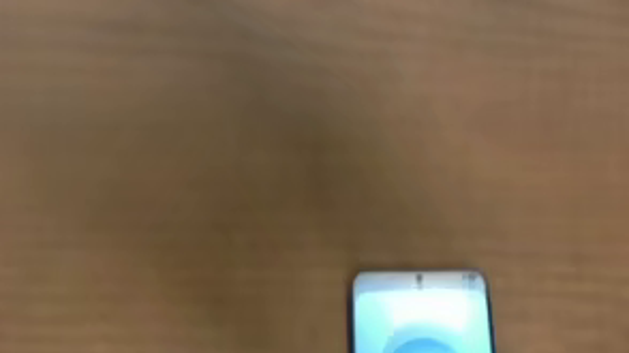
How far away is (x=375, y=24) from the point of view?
0.446 m

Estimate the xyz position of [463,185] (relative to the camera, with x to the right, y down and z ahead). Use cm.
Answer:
(8.7, 0.5, 40.1)

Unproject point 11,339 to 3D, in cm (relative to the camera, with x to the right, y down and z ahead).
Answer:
(-15.3, 8.3, 35.8)

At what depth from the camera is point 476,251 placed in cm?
38.4

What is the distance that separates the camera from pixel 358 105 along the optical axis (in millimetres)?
421

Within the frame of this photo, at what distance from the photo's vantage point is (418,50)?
43.9 centimetres

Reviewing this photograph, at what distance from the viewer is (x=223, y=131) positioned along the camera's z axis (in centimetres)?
41.1

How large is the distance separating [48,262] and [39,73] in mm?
116

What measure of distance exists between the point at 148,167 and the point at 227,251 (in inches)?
2.65

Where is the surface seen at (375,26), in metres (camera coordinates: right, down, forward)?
(0.039, -0.093, 0.445)

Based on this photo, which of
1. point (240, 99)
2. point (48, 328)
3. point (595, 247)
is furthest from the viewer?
point (240, 99)

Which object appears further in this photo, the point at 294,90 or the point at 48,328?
the point at 294,90

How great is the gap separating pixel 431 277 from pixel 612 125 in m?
0.159

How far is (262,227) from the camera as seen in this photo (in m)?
0.386

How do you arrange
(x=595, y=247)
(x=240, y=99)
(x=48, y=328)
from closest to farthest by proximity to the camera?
1. (x=48, y=328)
2. (x=595, y=247)
3. (x=240, y=99)

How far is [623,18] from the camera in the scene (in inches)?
17.99

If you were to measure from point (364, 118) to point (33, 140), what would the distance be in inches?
7.42

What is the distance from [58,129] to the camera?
40.9 cm

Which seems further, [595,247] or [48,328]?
[595,247]

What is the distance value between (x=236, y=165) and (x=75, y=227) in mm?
93

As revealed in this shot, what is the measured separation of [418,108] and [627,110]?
0.133 m

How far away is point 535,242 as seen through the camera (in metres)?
0.386

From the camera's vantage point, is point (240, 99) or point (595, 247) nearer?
point (595, 247)
